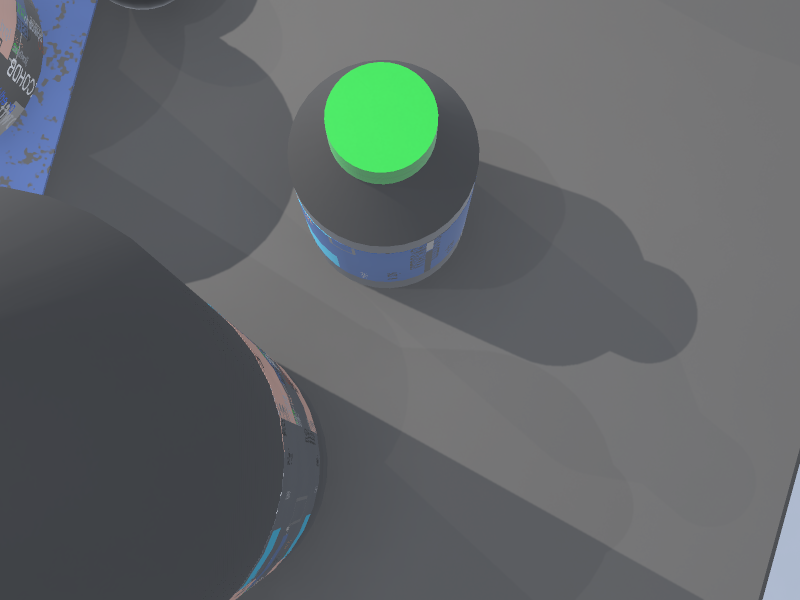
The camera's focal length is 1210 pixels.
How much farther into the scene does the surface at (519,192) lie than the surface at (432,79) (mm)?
82 mm
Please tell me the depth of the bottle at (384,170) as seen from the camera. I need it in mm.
315 mm
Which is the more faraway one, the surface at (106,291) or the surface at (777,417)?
The surface at (777,417)
